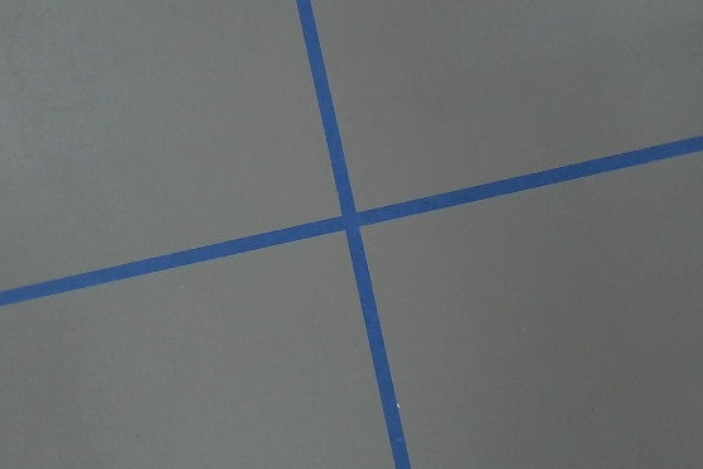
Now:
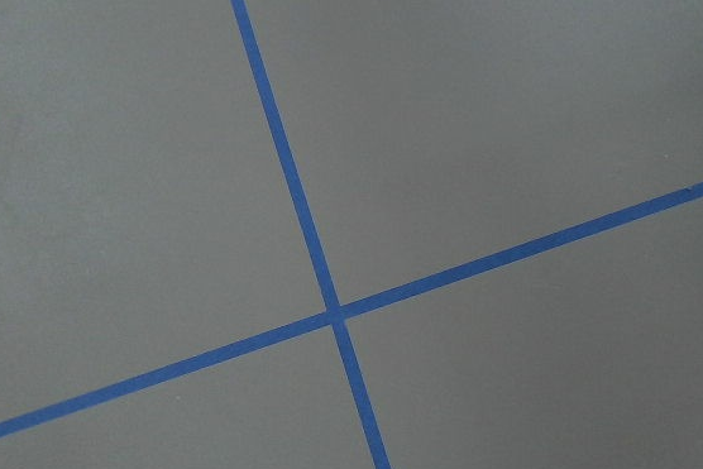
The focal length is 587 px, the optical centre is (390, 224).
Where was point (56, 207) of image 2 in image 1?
[66, 77]
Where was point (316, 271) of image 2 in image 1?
[335, 173]
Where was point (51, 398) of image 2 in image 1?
[51, 273]
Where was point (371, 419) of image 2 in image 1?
[376, 328]
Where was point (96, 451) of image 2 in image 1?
[95, 331]
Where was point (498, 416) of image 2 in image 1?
[505, 339]
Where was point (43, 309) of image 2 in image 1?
[48, 181]
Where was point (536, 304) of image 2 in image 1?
[559, 232]
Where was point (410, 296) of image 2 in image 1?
[429, 210]
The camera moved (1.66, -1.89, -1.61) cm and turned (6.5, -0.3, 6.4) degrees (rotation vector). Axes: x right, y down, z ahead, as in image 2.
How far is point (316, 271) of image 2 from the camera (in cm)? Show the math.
Match in image 1: (335, 173)
Lens distortion: small
With the camera's turn undone = (335, 173) rotated by (-6.5, 0.3, -6.4) degrees = (337, 246)
Disparity in y = 246 - 271 = -25 px
Pixels from centre = 246 - 224 = 22 px
Depth = (focal length × move down - pixels from centre × move ahead) / disparity = (587 × (-1.89) - 22 × (-1.61)) / (-25) = (-1109.43 - (-35.42)) / (-25) = -1074.01 / (-25) = 43.0 cm
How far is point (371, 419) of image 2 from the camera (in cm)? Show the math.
Match in image 1: (376, 328)
Lens distortion: small
With the camera's turn undone = (376, 328) rotated by (-6.5, 0.3, -6.4) degrees = (395, 399)
Disparity in x = 395 - 371 = 24 px
Pixels from centre = 395 - 390 = 5 px
Depth = (focal length × move right - pixels from centre × move ahead) / disparity = (587 × 1.66 - 5 × (-1.61)) / 24 = (974.42 - (-8.05)) / 24 = 982.47 / 24 = 40.9 cm
